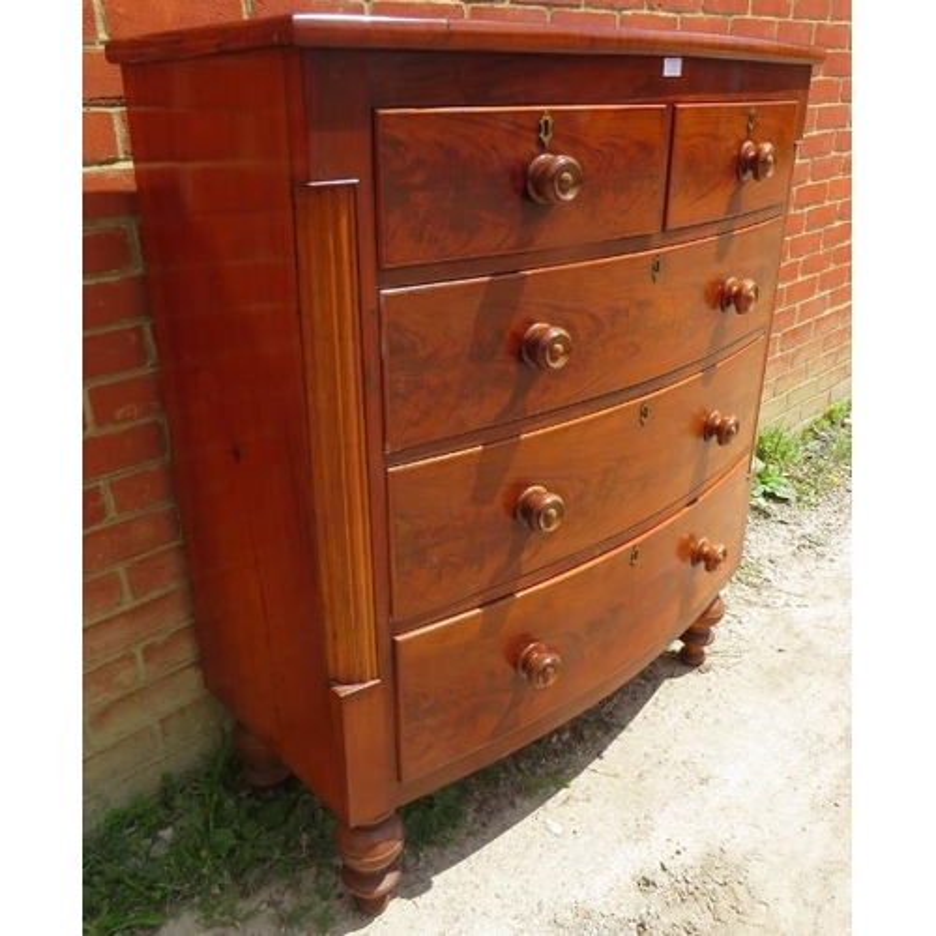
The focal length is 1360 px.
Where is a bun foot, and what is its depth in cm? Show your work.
Pixel: (371, 862)
Opposite edges: (369, 914), (375, 822)
Apparent size = √((375 − 369)² + (914 − 822)²) = 92 px
True size ≈ 15.8 cm
Distance from the camera = focal length × true size ÷ apparent size = 1360 × 15.8 ÷ 92 = 233.6 cm
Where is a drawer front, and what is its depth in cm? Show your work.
Pixel: (575, 300)
Opposite edges: (384, 382), (774, 274)
Apparent size = √((774 − 384)² + (382 − 274)²) = 405 px
True size ≈ 63.9 cm
Distance from the camera = focal length × true size ÷ apparent size = 1360 × 63.9 ÷ 405 = 214.6 cm
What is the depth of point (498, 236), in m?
2.019
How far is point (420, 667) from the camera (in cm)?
219.9
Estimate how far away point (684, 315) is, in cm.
238.7
